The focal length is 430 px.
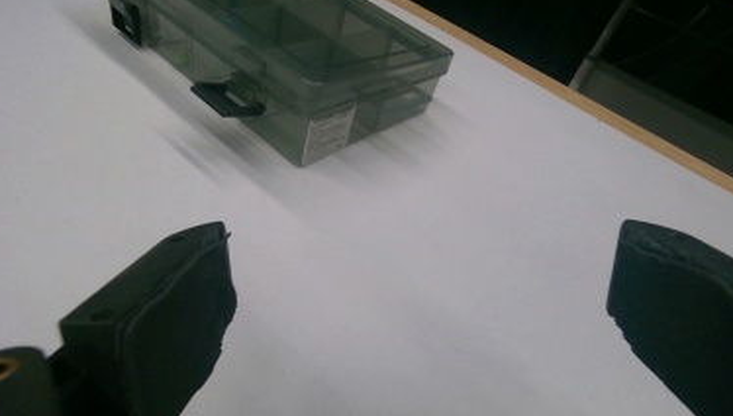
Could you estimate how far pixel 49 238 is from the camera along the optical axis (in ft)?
0.55

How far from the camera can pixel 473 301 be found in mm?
195

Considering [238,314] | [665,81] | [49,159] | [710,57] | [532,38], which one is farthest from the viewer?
[532,38]

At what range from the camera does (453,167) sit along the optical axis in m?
0.27

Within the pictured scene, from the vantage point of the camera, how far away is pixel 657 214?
0.29 m

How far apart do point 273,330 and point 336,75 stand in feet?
0.40

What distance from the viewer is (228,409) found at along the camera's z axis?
0.454ft

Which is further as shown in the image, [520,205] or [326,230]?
[520,205]

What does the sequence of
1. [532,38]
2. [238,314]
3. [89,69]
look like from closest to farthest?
[238,314] < [89,69] < [532,38]

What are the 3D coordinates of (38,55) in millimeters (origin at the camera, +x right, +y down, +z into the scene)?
(-186, -86, 248)

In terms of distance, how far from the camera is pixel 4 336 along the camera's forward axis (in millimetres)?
139

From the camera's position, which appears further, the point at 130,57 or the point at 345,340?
the point at 130,57

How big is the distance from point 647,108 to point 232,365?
1742 millimetres

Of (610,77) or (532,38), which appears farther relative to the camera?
(532,38)

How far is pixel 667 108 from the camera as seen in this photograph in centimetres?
144.0

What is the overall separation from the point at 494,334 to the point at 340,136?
131 mm

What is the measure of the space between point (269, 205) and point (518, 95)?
0.887 ft

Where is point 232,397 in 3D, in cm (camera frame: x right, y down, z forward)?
(-4.4, 6.2, 14.1)

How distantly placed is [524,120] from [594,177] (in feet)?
0.24

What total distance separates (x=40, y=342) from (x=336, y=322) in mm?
98

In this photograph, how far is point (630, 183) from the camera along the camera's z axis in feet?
1.03

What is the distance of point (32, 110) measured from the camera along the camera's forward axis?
0.21m

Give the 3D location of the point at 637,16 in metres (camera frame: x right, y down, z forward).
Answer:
(0.908, -0.639, 1.383)
